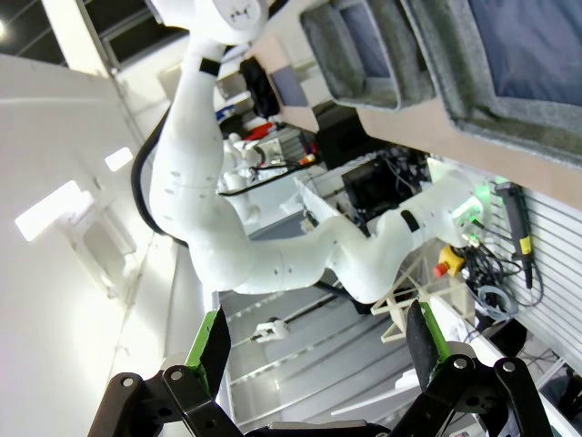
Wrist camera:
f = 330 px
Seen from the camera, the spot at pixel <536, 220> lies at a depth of 1.8 feet.
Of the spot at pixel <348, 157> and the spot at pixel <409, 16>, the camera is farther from the spot at pixel <348, 157>.
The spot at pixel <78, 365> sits 5.2 feet from the camera.
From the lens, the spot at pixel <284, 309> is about 13.8 feet away.
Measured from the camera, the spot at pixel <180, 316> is 11.2 feet away.
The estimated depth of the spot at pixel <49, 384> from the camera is 4.2 feet.
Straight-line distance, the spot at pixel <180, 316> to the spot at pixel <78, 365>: 6.0 feet.
